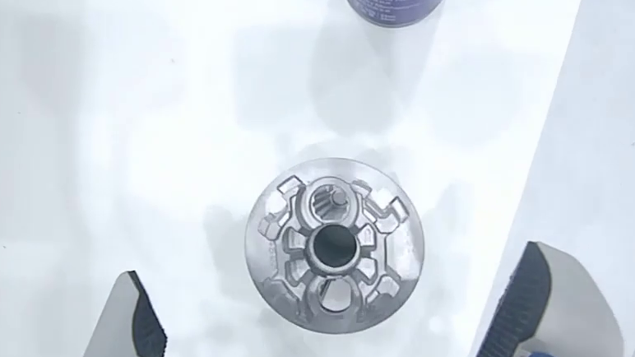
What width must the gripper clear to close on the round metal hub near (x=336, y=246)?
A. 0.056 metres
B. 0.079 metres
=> A
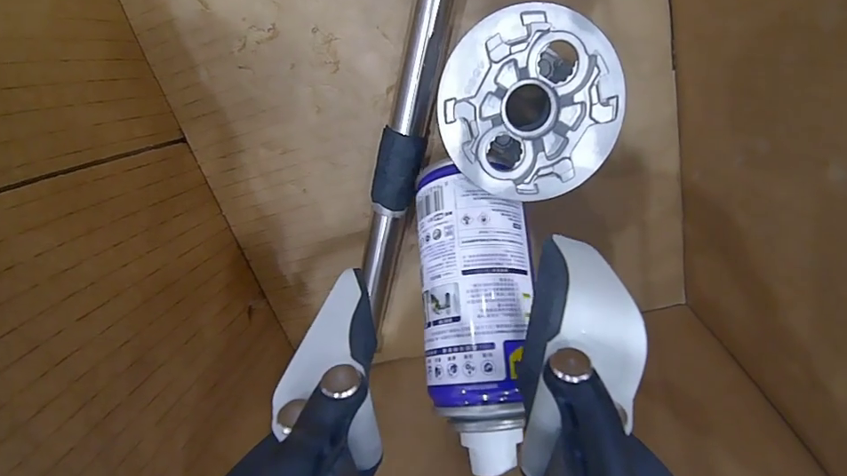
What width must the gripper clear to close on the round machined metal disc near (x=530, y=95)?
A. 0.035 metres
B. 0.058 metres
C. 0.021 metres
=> B
